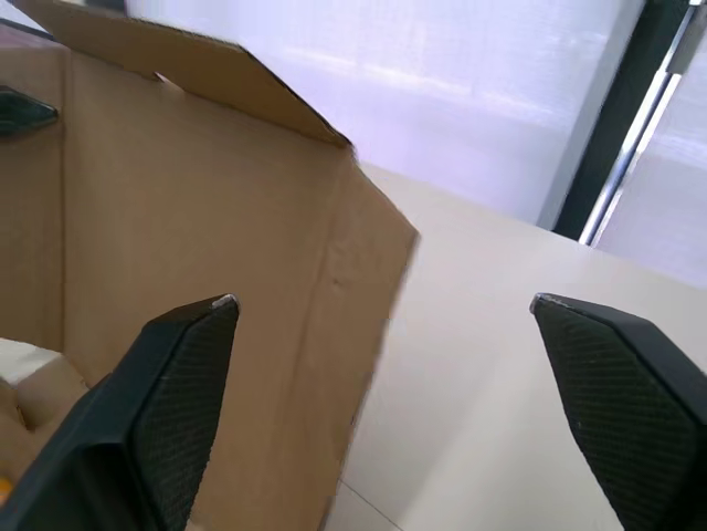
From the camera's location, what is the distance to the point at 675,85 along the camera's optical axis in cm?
57.3

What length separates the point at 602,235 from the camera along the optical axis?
2.355ft

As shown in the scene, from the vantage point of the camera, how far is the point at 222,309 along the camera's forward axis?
90 mm

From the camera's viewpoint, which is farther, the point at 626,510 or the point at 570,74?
the point at 570,74

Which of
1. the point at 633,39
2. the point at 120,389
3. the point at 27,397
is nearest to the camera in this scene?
the point at 120,389

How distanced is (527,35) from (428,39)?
169 mm

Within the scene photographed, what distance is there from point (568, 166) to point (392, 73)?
35.5 cm

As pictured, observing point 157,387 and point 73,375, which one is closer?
point 157,387

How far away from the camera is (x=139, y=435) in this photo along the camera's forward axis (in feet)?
0.19

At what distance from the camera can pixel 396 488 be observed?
9.47 inches

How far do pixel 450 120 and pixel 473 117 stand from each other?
44 millimetres

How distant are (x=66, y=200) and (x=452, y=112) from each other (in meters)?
0.66

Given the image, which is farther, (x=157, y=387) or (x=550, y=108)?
(x=550, y=108)

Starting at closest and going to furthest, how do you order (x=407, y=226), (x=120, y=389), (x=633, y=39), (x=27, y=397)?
(x=120, y=389) < (x=407, y=226) < (x=27, y=397) < (x=633, y=39)

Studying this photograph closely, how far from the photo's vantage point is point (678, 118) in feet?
1.96

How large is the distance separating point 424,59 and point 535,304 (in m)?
0.75

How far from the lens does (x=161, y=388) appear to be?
62 millimetres

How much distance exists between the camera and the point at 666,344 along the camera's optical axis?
7.0cm

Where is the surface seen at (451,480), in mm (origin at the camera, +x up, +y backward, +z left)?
(-123, -246, -55)

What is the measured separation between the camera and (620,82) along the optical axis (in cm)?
57.6

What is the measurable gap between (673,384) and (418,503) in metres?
0.21

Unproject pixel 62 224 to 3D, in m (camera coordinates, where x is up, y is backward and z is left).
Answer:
(0.026, -0.266, 0.181)

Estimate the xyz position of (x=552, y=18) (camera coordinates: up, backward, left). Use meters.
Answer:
(0.355, -0.616, -0.284)
